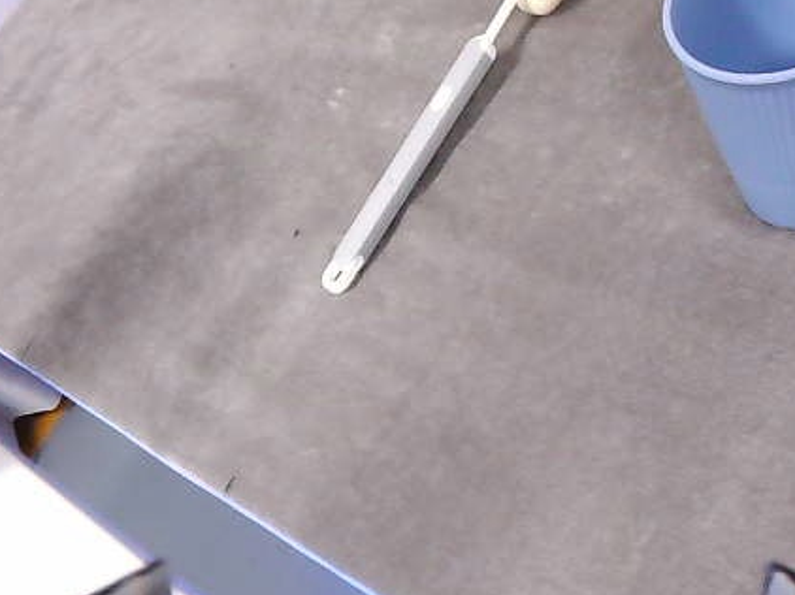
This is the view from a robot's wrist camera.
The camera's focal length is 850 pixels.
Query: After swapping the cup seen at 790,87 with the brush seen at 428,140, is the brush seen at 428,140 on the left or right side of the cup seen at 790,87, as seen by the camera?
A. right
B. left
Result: A
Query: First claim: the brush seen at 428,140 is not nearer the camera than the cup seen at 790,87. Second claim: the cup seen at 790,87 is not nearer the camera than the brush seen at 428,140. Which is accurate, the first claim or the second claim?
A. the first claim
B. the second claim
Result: A
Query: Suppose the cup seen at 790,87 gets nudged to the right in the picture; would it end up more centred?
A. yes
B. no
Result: B
